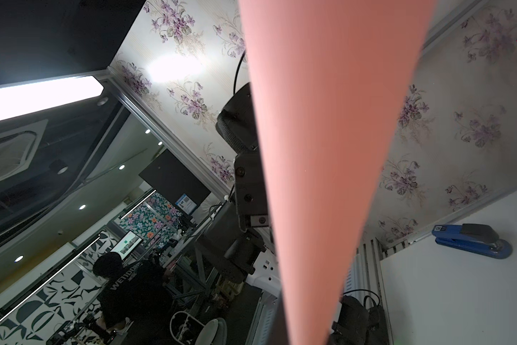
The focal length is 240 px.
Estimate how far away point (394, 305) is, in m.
0.580
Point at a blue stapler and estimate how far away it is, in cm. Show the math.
Pixel: (471, 237)
Opposite edges: (469, 251), (476, 224)
Span in the image = sqrt((476 - 469)^2 + (251 - 224)^2) = 28 px
Actual span: about 6.4 cm
Depth = focal length * actual span / span in the image = 240 * 6.4 / 28 = 54.9 cm
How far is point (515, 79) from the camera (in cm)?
56.5
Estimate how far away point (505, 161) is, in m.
0.634
